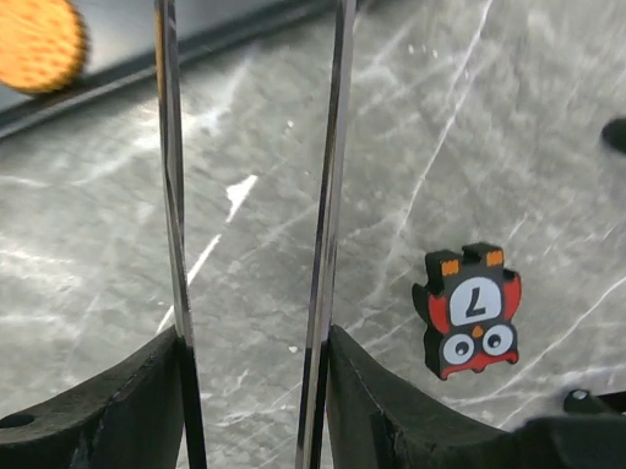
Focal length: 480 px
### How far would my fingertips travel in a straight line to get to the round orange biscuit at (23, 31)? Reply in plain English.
About 0.170 meters.

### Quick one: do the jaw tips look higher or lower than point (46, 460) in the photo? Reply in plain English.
In the photo, the jaw tips appear higher than point (46, 460).

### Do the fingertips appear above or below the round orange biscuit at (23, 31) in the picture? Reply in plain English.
The fingertips appear below the round orange biscuit at (23, 31) in the picture.

